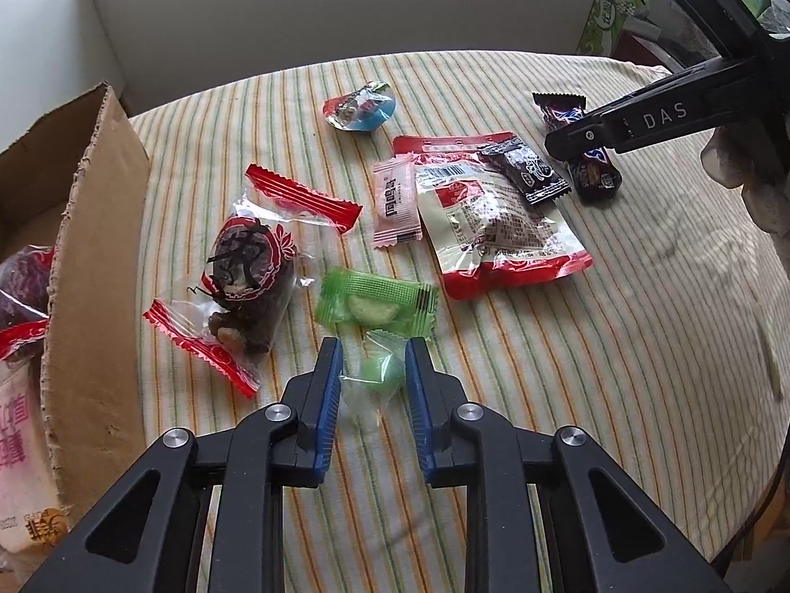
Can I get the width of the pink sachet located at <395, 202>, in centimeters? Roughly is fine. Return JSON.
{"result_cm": 2}
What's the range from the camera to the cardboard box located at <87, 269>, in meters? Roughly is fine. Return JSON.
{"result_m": 0.09}
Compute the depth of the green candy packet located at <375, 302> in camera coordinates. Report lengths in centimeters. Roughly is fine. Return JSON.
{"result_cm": 13}
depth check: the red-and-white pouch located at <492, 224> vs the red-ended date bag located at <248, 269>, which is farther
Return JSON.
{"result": "red-and-white pouch"}
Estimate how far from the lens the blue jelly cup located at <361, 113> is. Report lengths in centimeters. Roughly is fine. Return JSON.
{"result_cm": 17}
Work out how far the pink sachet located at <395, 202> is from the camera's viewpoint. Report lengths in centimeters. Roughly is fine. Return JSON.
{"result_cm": 15}
